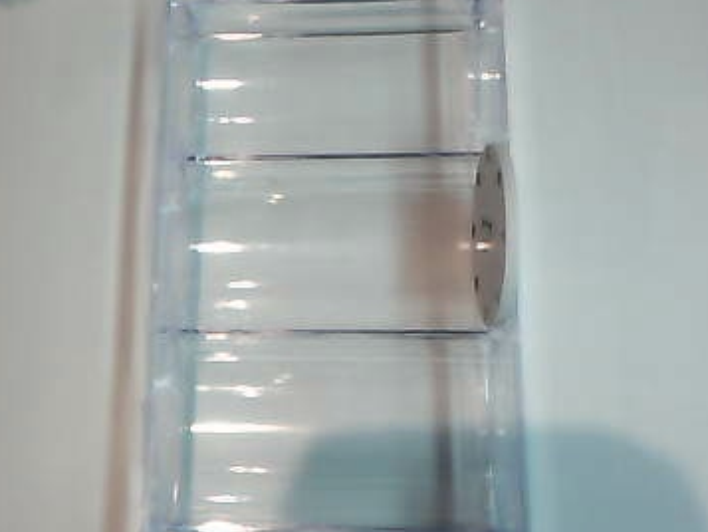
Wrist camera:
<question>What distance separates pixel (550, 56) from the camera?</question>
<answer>22.2 cm or so.</answer>
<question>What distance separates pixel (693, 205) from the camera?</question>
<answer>21.3 cm or so.</answer>
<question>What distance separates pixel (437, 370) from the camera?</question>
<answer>20.2 cm or so.</answer>
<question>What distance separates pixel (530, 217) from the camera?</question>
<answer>21.2 cm or so.</answer>
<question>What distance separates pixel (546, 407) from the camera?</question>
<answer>20.1 cm or so.</answer>
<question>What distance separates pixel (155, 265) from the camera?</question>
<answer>20.9 cm or so.</answer>
